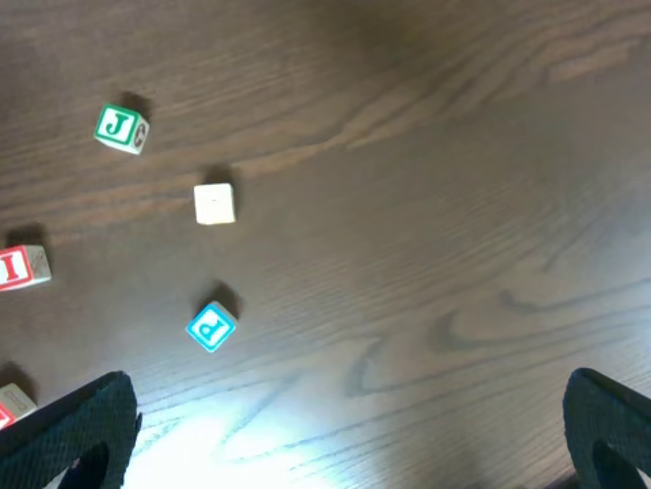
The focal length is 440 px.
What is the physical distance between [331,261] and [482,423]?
217mm

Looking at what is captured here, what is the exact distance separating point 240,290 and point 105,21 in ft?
0.889

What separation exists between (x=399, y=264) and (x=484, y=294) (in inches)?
3.63

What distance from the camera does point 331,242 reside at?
0.415 meters

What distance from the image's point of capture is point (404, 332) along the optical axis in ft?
1.378

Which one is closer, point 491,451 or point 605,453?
point 605,453

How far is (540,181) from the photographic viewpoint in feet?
1.445

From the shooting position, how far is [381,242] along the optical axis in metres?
0.420

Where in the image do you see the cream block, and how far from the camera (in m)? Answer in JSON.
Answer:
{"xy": [214, 203], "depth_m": 0.375}

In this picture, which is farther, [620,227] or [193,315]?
[620,227]

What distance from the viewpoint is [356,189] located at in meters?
0.420

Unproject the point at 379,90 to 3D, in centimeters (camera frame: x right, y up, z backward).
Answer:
(5.2, 15.0, -42.5)

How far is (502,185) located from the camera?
17.16 inches

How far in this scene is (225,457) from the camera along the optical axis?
398 mm

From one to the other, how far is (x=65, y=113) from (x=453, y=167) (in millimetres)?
360

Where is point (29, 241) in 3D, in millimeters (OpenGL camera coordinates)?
(-255, 3, -387)

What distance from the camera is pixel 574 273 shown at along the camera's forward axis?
17.37 inches

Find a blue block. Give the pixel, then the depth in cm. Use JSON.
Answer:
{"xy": [213, 326], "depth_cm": 37.1}

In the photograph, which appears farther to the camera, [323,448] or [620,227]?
[620,227]
